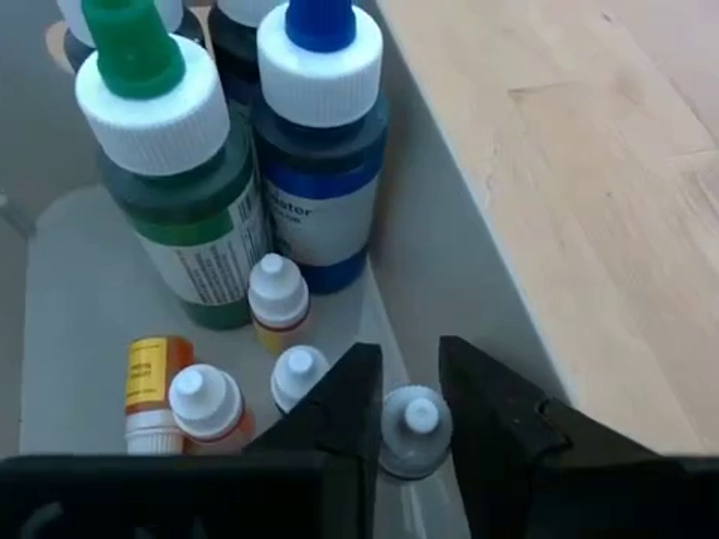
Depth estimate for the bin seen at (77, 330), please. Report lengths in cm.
16.9 cm
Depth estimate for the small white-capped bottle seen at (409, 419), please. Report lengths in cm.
9.2 cm
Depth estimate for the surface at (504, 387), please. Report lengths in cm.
8.0 cm
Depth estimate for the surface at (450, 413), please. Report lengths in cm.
9.5 cm
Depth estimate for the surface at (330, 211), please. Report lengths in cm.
13.4 cm
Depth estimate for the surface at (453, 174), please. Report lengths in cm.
11.2 cm
